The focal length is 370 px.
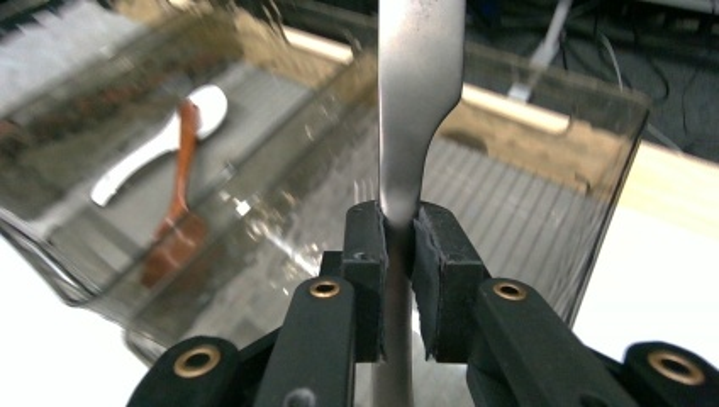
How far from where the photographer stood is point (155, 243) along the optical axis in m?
0.178

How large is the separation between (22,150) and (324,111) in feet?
0.821

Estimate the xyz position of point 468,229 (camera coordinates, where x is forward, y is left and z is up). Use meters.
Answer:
(0.253, -0.075, -0.018)

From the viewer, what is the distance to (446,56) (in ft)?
0.276

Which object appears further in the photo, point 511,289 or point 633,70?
point 633,70

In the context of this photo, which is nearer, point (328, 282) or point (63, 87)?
point (328, 282)

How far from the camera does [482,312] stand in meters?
0.067

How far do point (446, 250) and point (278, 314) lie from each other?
0.177 meters

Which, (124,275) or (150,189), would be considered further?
(150,189)

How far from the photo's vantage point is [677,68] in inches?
51.62

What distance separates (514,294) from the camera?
0.069m

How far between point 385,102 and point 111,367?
23.9 cm

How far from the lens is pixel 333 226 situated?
0.262 meters

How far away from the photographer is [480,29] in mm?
1532

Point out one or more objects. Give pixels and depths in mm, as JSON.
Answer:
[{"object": "flat metal utensil", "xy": [419, 85], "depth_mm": 86}]

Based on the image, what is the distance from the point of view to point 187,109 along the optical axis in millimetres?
318

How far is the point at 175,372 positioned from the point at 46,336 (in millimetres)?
258

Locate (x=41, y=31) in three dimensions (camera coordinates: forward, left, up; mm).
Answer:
(403, 349, 189)
